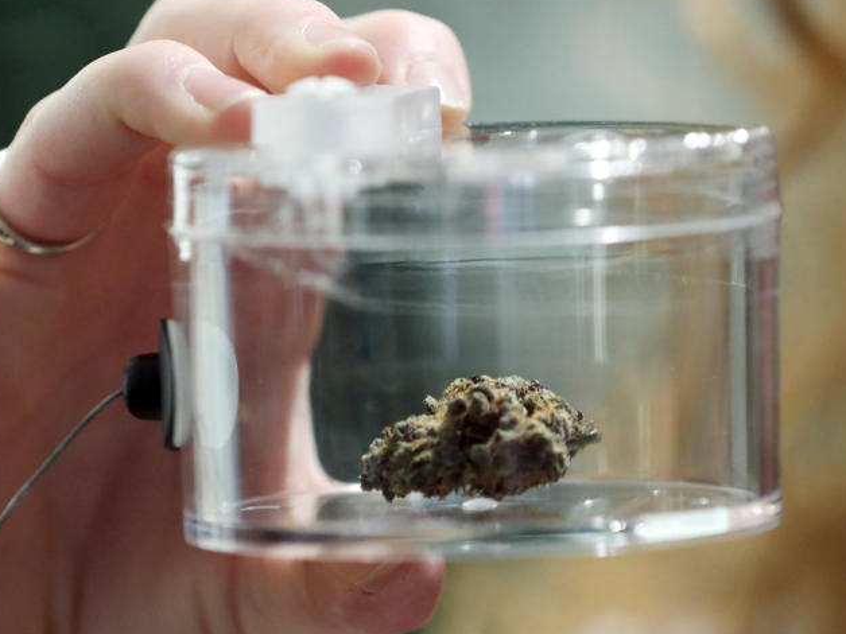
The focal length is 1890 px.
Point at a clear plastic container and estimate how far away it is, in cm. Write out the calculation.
Location: (493, 302)
Edges: (181, 356), (773, 312)
Apparent span = √((773 − 181)² + (356 − 312)²) = 594 px
Real span ≈ 9.2 cm
Distance = focal length × real span ÷ apparent span = 1890 × 9.2 ÷ 594 = 29.3 cm
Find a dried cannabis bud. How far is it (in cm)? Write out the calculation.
Location: (480, 442)
Edges: (364, 466), (590, 423)
Apparent span = √((590 − 364)² + (466 − 423)²) = 230 px
Real span ≈ 3.5 cm
Distance = focal length × real span ÷ apparent span = 1890 × 3.5 ÷ 230 = 28.8 cm
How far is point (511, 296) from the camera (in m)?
0.29
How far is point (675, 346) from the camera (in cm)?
29.8
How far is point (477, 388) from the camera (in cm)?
28.8
